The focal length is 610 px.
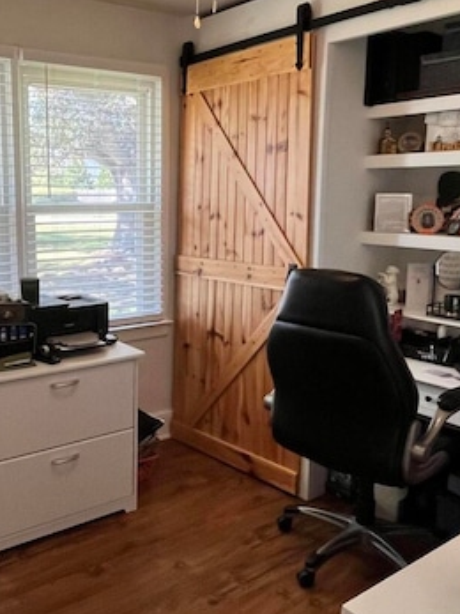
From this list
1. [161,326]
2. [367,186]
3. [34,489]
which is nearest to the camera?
[34,489]

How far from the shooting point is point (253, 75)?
9.90ft

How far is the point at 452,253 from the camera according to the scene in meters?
2.82

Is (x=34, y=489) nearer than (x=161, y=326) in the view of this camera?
Yes

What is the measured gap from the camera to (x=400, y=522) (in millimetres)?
2815

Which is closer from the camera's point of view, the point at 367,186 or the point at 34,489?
the point at 34,489

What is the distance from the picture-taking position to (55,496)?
8.40ft

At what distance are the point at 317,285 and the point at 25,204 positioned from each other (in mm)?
1567

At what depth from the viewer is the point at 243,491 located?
312cm

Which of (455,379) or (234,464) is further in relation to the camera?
(234,464)

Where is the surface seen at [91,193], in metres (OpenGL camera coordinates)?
(-0.76, 0.61, -3.17)

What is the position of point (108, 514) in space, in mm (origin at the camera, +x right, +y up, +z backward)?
(-573, -938, -2781)

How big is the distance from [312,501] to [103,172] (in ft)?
6.43

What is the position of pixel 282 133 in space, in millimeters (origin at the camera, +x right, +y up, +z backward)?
(219, 817, -2907)

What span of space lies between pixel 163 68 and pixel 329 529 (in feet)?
8.12

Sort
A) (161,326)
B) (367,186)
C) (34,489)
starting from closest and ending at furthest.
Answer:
(34,489) < (367,186) < (161,326)

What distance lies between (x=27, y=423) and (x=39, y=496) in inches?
13.1

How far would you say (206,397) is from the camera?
11.4 feet

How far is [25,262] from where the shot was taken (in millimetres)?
2967

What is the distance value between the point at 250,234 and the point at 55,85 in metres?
1.23

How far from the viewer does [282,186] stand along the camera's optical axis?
9.64 ft

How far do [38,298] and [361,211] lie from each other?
157 centimetres

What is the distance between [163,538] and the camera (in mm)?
2649
